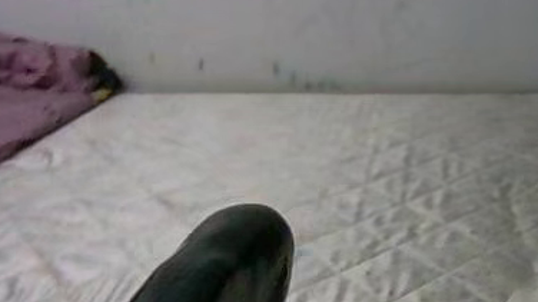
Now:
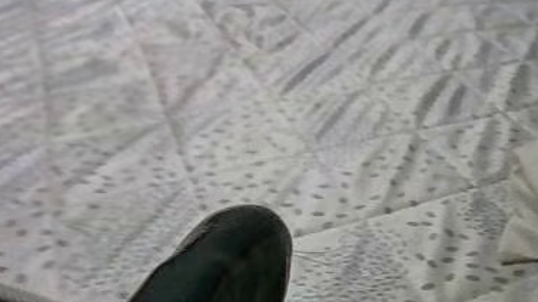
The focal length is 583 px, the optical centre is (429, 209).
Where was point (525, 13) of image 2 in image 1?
[331, 254]
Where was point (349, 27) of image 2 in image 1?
out of view
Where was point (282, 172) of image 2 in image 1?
out of view
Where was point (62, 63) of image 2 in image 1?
out of view
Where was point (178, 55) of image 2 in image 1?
out of view
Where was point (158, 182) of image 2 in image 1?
out of view
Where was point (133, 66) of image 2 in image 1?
out of view
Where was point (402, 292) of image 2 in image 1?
out of view
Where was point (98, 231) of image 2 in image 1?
out of view
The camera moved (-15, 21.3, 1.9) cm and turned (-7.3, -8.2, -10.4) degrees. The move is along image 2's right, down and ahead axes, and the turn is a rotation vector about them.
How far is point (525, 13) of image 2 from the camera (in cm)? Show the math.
Same point in image 1: (331, 254)
Lens distortion: small
With the camera's turn undone = (331, 254) rotated by (7.3, 8.2, 10.4) degrees = (415, 169)
Disparity in y = 169 − 13 = 156 px
Pixels from centre = 169 − 209 = -40 px
Depth = (focal length × move down − pixels from centre × move ahead) / disparity = (583 × 21.3 − (-40) × 1.9) / 156 = (12417.9 − (-76)) / 156 = 12493.9 / 156 = 80.1 cm
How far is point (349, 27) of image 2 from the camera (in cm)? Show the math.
Same point in image 1: out of view, so can't triangulate
Estimated depth ≈ 71.9 cm
